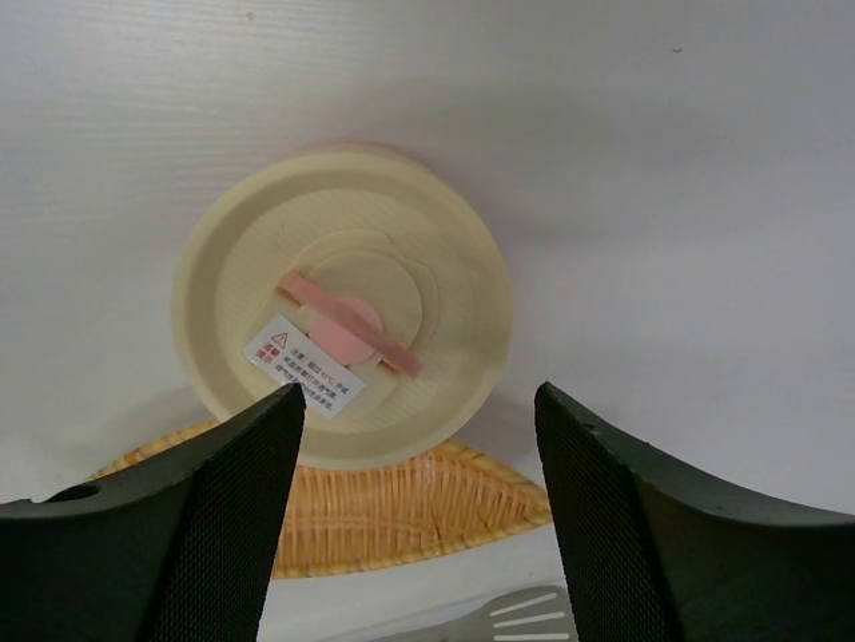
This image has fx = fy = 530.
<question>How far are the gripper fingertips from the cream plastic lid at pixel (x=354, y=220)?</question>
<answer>61 mm</answer>
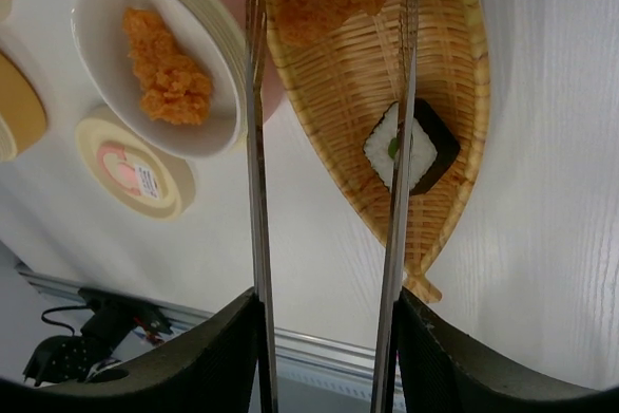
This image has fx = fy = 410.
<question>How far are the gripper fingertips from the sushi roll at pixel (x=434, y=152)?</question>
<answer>98 mm</answer>
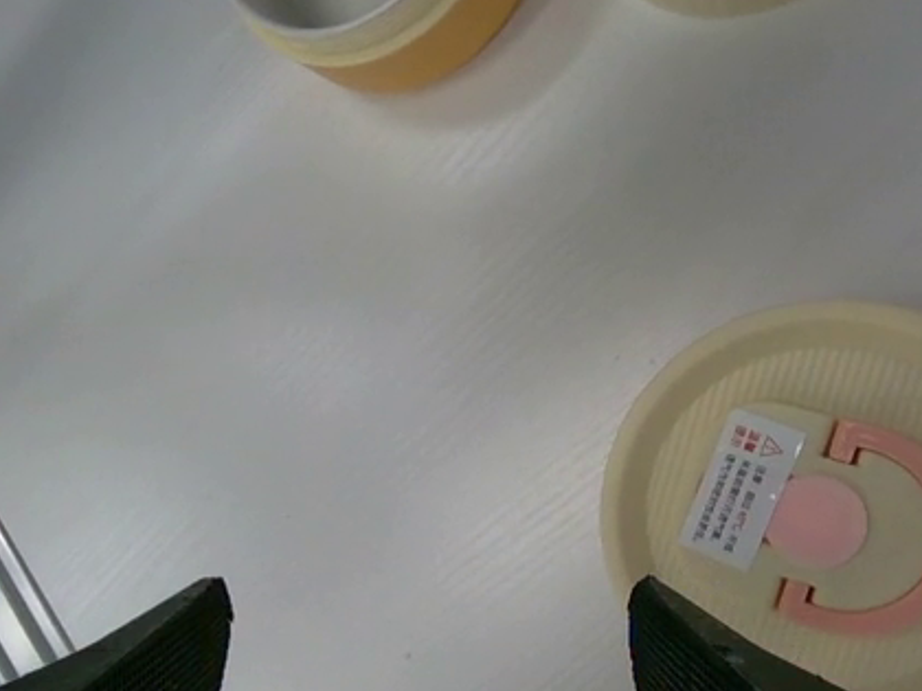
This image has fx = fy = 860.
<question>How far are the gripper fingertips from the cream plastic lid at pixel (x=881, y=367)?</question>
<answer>142 mm</answer>
